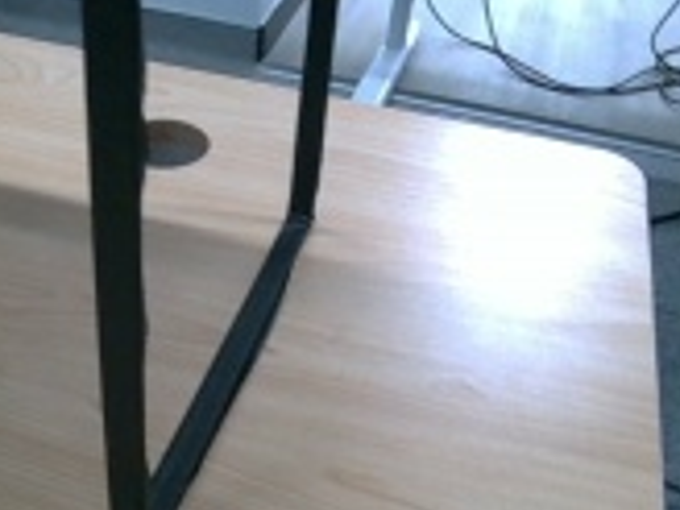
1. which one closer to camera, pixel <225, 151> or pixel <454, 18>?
Pixel <225, 151>
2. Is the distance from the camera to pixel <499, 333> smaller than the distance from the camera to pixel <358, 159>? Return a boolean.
True
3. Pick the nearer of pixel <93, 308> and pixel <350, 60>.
Pixel <93, 308>
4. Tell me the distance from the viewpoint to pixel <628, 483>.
About 13.1 inches
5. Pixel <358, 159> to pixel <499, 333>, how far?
About 5.5 inches
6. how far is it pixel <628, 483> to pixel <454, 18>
About 77.6 inches
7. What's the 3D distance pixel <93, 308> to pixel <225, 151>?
About 5.5 inches
